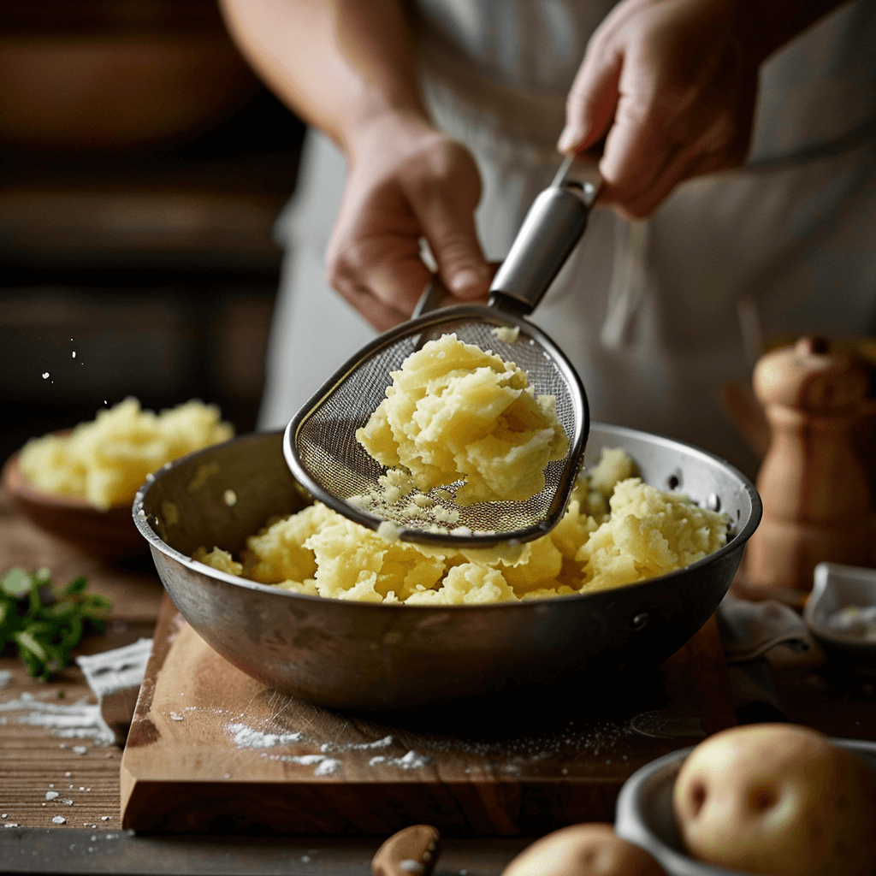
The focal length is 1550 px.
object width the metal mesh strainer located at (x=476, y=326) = 114 mm.
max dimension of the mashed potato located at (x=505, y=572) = 239 mm.
